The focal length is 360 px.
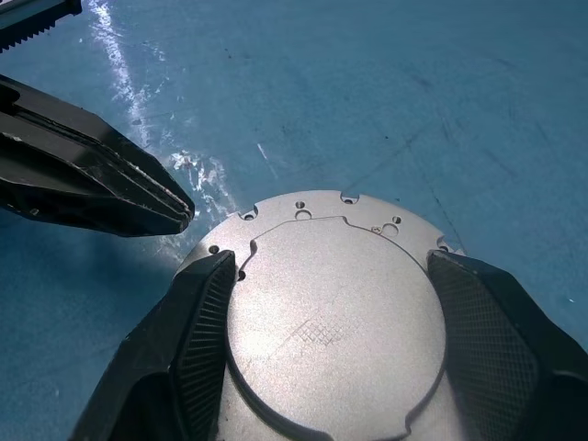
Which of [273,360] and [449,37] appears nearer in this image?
[273,360]

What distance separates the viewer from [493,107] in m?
0.20

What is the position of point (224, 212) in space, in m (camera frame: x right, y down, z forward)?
(-0.028, -0.003, 0.158)

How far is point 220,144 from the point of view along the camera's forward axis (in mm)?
180

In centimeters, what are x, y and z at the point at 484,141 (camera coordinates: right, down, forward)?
(10.2, -4.1, 18.9)

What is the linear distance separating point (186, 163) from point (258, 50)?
9.9 centimetres

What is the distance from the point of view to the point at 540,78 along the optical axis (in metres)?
0.22

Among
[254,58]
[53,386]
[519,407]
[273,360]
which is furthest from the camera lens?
[254,58]

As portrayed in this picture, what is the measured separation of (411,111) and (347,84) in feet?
0.13

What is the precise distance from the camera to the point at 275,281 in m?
0.10

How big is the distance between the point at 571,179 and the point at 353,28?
15.8cm

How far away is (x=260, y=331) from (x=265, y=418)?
19 millimetres

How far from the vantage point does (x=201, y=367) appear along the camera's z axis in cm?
7.3

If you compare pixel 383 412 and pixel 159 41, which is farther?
pixel 159 41

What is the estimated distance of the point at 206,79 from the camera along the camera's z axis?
206 millimetres

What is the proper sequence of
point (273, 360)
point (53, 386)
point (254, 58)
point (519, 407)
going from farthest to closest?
point (254, 58), point (53, 386), point (273, 360), point (519, 407)

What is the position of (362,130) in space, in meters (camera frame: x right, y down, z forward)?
(0.038, -0.047, 0.190)

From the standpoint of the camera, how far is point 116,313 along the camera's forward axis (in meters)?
0.13

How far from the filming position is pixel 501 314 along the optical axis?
0.07 m

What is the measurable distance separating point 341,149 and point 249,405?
0.13 metres

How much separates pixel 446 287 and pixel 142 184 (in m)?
0.09

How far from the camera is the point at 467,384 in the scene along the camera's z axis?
3.24 inches
